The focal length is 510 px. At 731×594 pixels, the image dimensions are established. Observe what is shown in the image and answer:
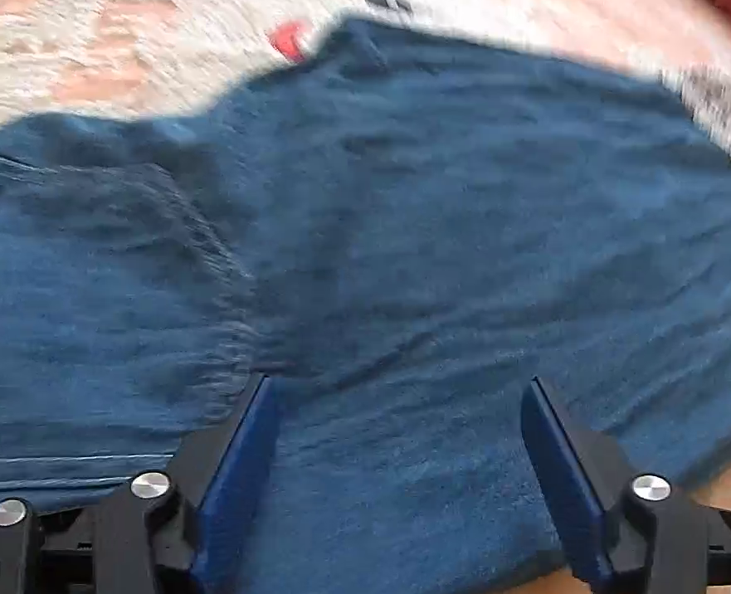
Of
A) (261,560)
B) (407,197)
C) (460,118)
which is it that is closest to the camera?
(261,560)

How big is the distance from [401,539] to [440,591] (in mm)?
16

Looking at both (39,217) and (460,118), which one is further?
(460,118)

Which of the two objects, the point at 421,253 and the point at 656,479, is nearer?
the point at 656,479

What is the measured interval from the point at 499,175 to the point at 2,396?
0.591 ft

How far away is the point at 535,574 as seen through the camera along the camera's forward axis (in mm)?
112

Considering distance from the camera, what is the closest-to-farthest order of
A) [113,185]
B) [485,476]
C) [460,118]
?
[485,476]
[113,185]
[460,118]

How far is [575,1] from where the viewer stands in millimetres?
357

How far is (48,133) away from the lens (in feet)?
0.477

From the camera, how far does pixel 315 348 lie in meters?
0.135

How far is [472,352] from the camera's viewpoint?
0.145 meters

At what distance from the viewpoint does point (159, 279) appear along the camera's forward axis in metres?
0.134

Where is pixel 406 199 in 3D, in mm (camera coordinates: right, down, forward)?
(14, -33, 172)

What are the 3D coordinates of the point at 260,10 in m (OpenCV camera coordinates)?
(-0.061, -0.158, 0.248)

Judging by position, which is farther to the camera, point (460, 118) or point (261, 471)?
point (460, 118)

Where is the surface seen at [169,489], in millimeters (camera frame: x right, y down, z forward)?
(-32, 31, 74)

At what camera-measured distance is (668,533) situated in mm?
60

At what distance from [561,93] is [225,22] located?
18.3 cm

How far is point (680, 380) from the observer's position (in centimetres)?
14.8

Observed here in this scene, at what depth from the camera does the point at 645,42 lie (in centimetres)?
34.4

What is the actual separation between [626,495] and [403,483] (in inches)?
2.31

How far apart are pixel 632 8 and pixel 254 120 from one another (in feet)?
1.384

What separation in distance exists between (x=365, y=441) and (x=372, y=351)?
27mm
